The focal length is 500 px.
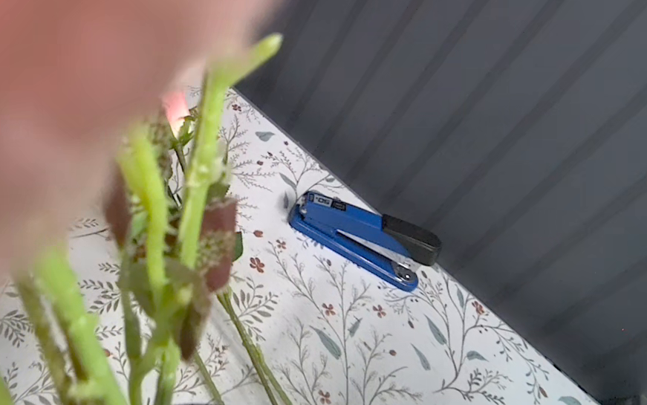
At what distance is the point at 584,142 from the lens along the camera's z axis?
2.041ft

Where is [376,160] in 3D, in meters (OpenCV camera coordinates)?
(0.063, -0.056, 0.727)

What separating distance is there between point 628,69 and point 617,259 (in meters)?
0.193

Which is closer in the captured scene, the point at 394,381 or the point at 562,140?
the point at 394,381

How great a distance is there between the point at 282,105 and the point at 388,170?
172mm

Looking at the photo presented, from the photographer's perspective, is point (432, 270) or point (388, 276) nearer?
point (388, 276)

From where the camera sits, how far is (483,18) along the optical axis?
1.997ft

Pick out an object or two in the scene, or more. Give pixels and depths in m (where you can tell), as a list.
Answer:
- bunched stems (154,296)
- blue stapler (362,239): 0.574 m

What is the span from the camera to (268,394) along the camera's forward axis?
1.306ft

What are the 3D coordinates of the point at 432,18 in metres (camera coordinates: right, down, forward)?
(0.118, -0.202, 0.628)

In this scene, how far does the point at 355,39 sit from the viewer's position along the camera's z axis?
0.673m

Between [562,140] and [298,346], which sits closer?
[298,346]

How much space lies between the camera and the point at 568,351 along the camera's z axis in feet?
2.362

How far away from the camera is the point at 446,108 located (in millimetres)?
662

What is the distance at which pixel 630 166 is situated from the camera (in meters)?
0.615

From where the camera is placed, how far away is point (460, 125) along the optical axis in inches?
26.19

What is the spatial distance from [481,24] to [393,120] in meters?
0.146

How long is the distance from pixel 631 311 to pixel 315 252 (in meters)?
0.351
